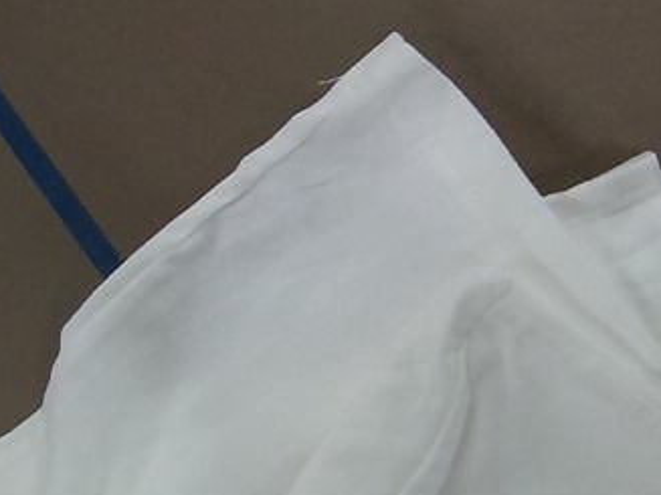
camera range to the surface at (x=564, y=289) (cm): 28.9
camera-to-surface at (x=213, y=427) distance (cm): 31.8
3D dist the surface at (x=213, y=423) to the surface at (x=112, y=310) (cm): 5.3
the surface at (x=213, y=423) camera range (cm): 31.8
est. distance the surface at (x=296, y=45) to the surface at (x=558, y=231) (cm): 10.2
